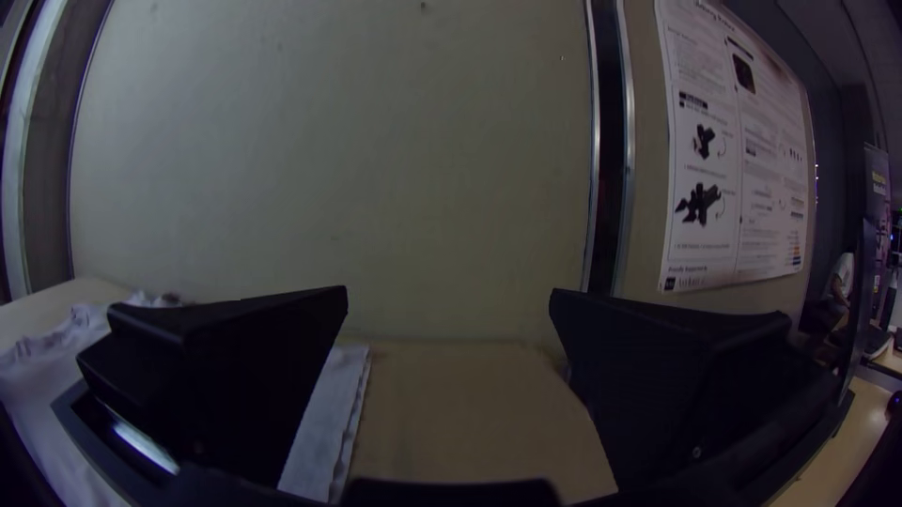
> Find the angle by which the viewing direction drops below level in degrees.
about 10 deg
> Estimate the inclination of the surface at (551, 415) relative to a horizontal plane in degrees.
about 0 deg
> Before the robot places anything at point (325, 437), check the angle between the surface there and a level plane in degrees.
about 2 deg
